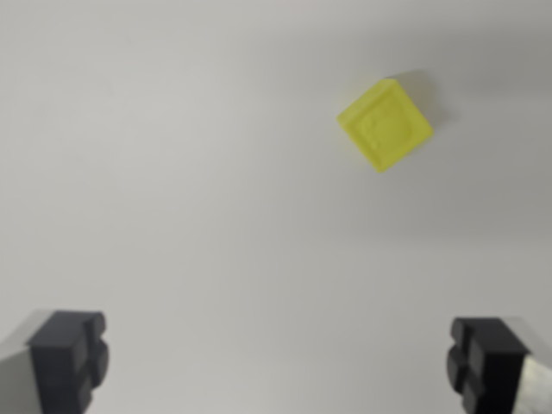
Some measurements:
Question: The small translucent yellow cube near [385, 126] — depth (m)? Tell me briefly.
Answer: 0.358 m, roughly.

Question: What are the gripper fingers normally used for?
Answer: They are normally used for grasping and holding objects.

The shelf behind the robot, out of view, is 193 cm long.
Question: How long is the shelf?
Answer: The shelf is 193 cm long.

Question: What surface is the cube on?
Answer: A plain, light grey surface.

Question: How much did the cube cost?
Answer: I can't tell the cube's price from the photo.

